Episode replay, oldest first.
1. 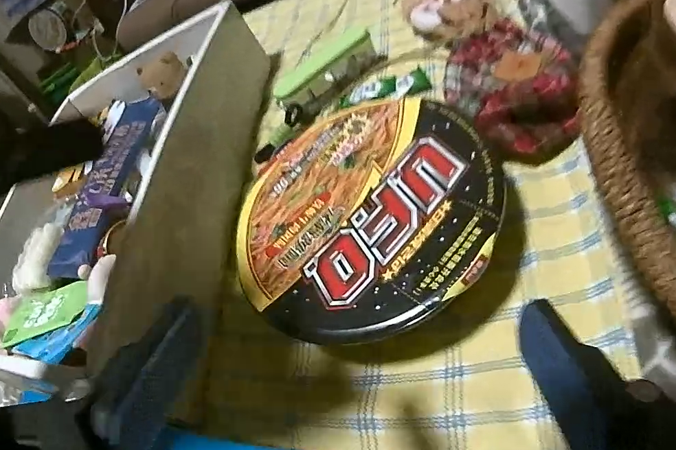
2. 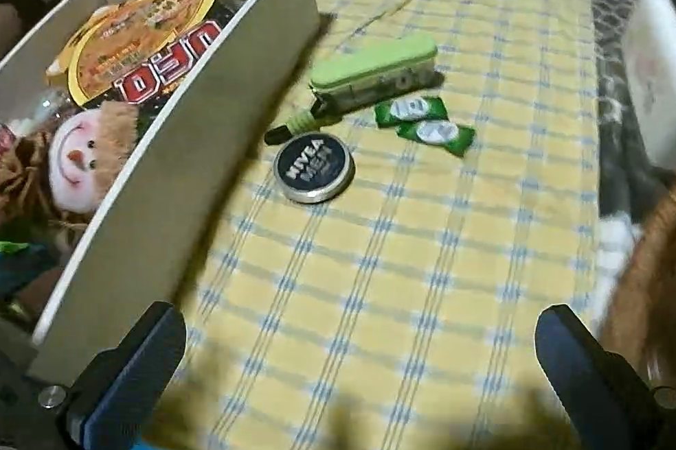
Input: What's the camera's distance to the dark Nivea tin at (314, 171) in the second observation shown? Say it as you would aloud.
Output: thirty-one centimetres
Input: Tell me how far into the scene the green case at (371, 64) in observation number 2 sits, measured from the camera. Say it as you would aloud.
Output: thirty-three centimetres
